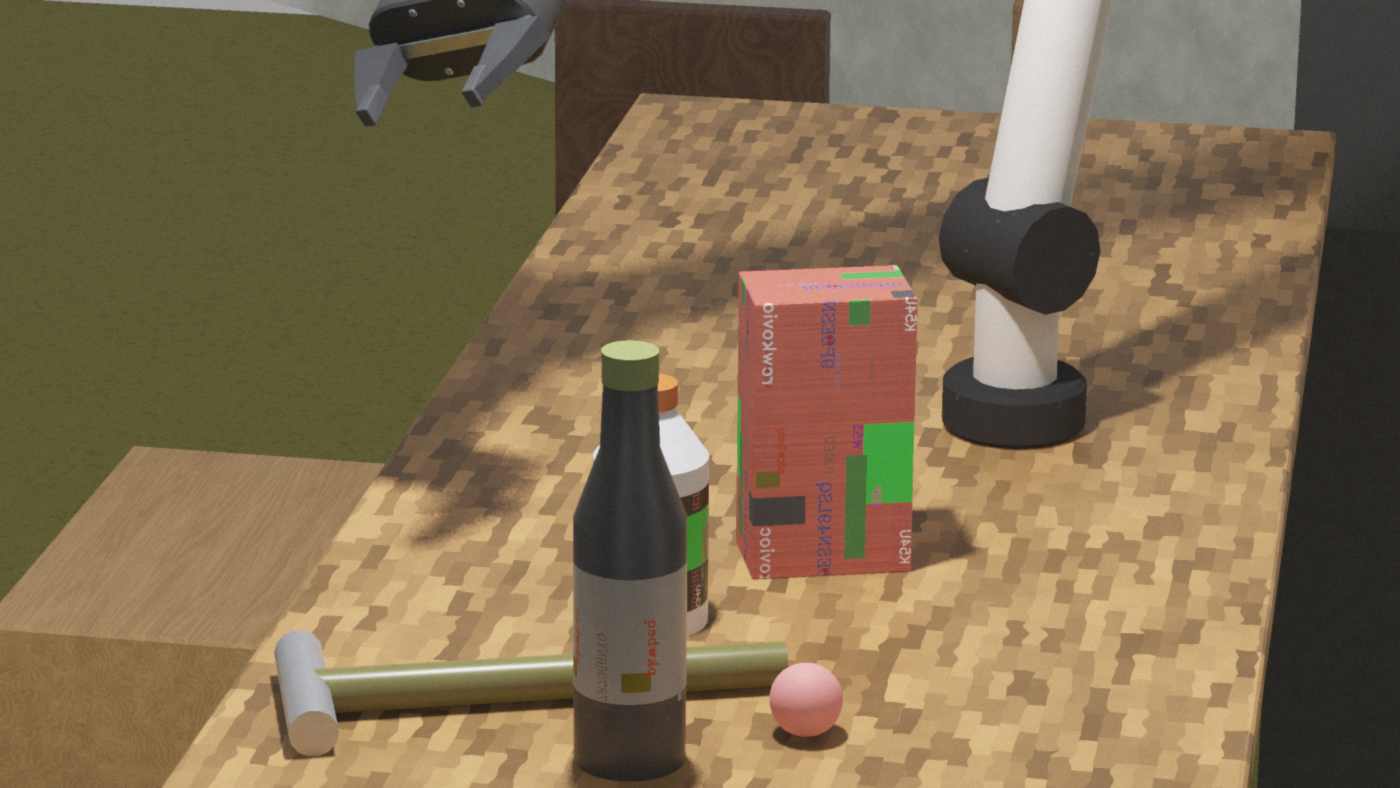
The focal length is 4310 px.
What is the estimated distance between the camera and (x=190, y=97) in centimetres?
667.3

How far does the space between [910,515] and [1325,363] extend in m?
1.199

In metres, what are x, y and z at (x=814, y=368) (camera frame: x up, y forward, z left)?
(0.015, 2.500, -0.066)

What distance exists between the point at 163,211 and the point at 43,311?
453 mm

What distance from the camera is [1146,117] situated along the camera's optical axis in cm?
592.8

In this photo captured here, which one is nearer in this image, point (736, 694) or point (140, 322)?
point (736, 694)

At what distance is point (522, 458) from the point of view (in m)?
2.726

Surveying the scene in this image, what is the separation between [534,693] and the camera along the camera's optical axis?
7.743 ft

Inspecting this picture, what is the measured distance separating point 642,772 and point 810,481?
0.304 m

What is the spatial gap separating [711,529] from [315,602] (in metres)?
0.259

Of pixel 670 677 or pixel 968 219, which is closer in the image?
pixel 670 677

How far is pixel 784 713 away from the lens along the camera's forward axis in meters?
2.314

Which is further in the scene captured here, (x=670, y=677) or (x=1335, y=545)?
(x=1335, y=545)

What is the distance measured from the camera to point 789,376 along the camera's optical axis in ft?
8.199

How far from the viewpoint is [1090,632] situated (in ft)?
8.101

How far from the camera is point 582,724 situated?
7.479 ft

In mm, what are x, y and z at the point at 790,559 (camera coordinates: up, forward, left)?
(-97, 2539, -53)
